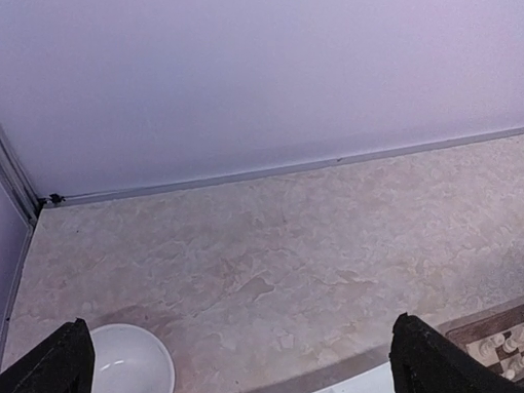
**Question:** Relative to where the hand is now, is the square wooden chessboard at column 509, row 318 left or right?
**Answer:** right

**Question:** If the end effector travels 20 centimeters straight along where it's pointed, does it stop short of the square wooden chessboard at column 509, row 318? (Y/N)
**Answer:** N

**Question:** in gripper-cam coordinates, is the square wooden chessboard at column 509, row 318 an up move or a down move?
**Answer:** down

